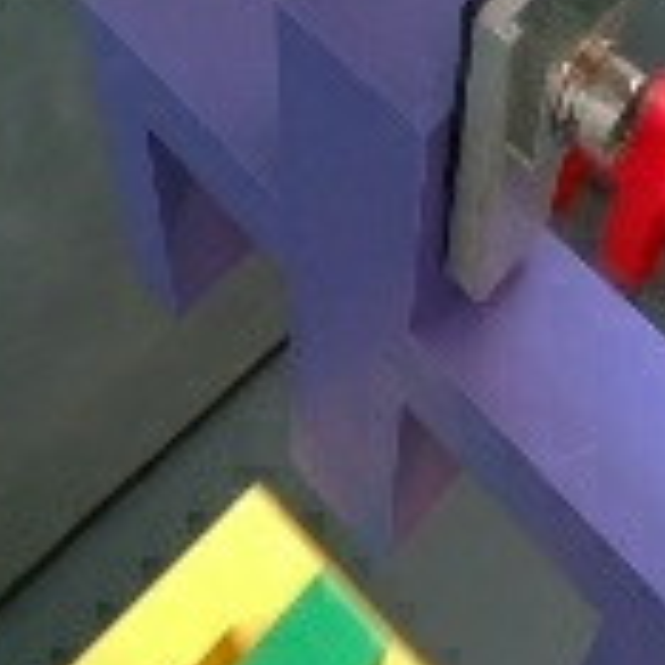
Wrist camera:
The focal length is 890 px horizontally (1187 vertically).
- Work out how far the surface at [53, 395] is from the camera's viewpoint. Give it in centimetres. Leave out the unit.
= 46.1
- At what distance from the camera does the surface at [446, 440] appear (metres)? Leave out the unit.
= 0.156
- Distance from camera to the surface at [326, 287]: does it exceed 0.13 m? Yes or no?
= Yes.
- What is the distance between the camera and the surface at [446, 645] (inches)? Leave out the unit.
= 17.6
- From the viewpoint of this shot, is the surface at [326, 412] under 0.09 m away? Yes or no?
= No.
